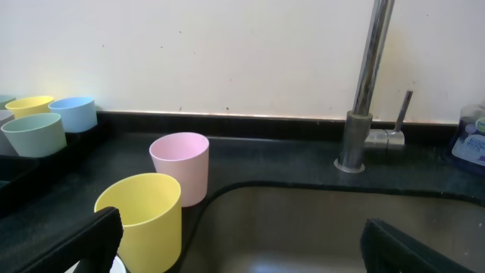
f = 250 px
<question>To pan the camera from the faucet toward the yellow cup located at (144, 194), which way should it not turn, left or right?
(A) left
(B) right</question>
<answer>(B)</answer>
<question>Which way, left or right in the camera view, would the yellow cup need to slide to close the horizontal gap with the faucet?
(A) right
(B) left</question>
<answer>(A)</answer>
